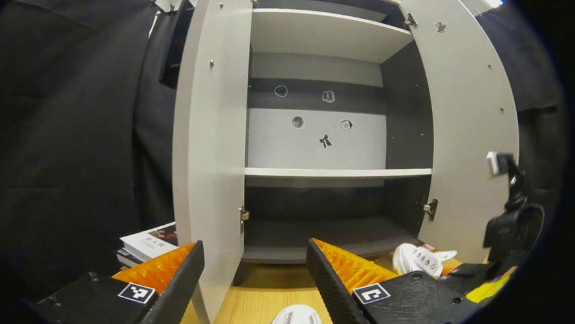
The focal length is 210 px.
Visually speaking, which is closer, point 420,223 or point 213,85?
point 213,85

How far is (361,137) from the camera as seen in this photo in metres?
0.673

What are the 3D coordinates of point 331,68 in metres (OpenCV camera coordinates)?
(0.163, -0.366, 0.644)

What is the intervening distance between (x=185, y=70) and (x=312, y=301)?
1.631ft

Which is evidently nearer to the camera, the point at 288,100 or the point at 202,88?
the point at 202,88

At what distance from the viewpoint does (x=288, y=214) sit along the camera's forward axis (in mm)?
623

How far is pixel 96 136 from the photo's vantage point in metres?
0.485

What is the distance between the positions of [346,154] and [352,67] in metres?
0.355

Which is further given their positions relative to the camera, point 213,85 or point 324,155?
point 324,155

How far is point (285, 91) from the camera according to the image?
0.644 m

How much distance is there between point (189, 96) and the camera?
128mm

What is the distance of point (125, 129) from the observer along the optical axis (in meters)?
0.626

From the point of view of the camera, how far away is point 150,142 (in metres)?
0.712

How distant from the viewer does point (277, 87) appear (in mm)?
641

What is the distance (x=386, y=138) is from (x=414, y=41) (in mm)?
392

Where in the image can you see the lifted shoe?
(420, 258)

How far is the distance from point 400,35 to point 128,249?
937mm

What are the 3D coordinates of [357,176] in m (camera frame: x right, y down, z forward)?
(0.139, 0.033, 0.392)
